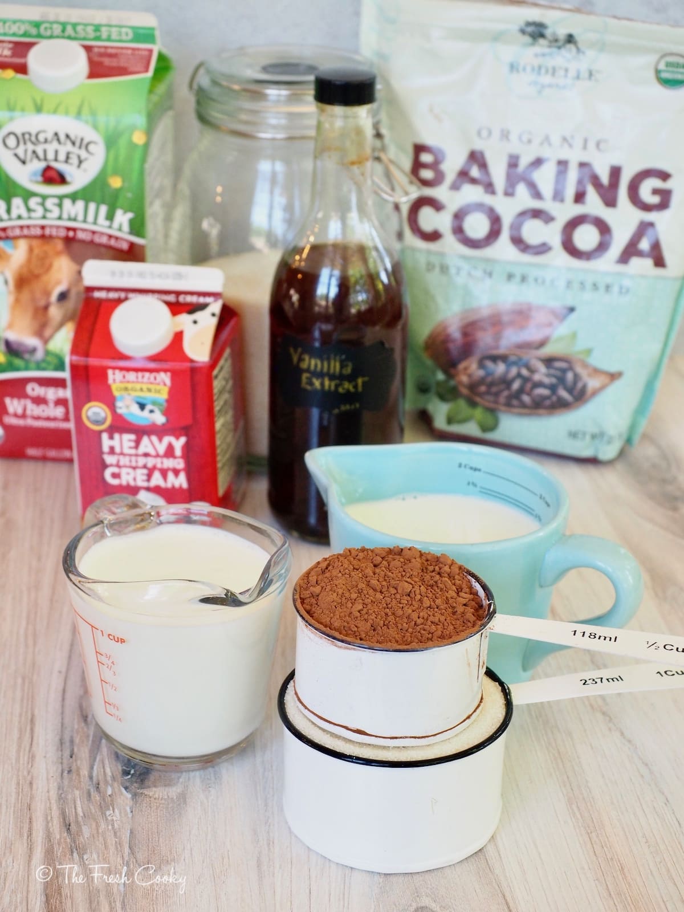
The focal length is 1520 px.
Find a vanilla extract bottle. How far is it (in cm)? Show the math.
Location: (334, 312)
Edges: (316, 538), (355, 71)
Span in the image = √((355 - 316)² + (538 - 71)²) = 469 px
Real span ≈ 24.3 cm
Depth = focal length × real span / span in the image = 1520 × 24.3 / 469 = 78.8 cm
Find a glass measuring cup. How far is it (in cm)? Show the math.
Location: (178, 629)
Edges: (171, 505), (183, 768)
Span in the image = √((183 - 171)² + (768 - 505)²) = 263 px
Real span ≈ 11.3 cm
Depth = focal length × real span / span in the image = 1520 × 11.3 / 263 = 65.3 cm
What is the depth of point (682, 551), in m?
0.831
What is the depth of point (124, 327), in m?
0.784
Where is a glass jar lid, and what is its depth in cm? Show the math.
Location: (264, 89)
Edges: (195, 103), (369, 65)
Span in the image = √((369 - 195)² + (103 - 65)²) = 178 px
Real span ≈ 9.8 cm
Depth = focal length × real span / span in the image = 1520 × 9.8 / 178 = 83.7 cm
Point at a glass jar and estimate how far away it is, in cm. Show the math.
Location: (252, 187)
Edges: (252, 464), (263, 48)
Span in the image = √((263 - 252)² + (464 - 48)²) = 416 px
Real span ≈ 23.6 cm
Depth = focal length × real span / span in the image = 1520 × 23.6 / 416 = 86.2 cm
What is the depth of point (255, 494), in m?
0.874
